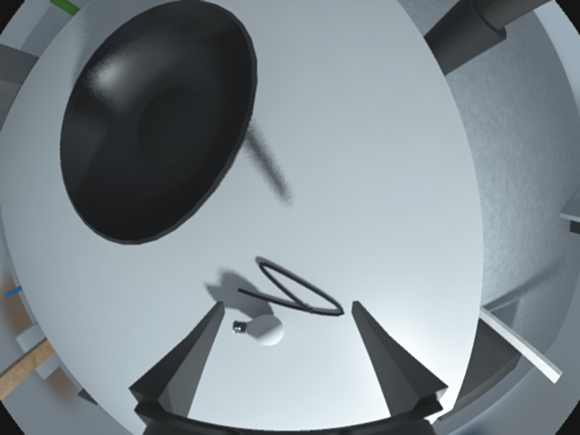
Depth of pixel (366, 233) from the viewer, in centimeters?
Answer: I'd estimate 17.5 centimeters.
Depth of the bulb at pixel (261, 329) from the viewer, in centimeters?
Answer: I'd estimate 16.3 centimeters.
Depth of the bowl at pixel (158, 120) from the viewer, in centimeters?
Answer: I'd estimate 15.6 centimeters.
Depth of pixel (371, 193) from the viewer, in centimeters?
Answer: I'd estimate 17.0 centimeters.
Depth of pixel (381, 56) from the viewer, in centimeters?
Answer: I'd estimate 14.8 centimeters.
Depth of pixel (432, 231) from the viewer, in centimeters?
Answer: I'd estimate 17.5 centimeters.
